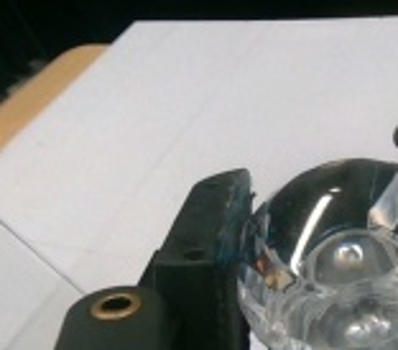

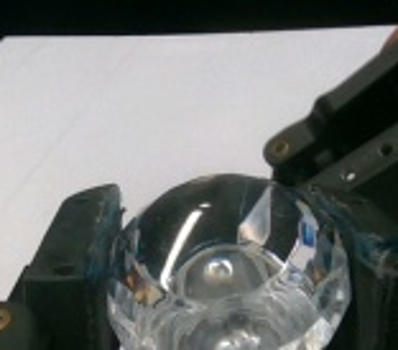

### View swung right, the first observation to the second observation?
yes

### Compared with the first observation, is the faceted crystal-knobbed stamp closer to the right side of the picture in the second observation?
no

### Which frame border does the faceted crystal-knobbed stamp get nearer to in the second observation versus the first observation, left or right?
left

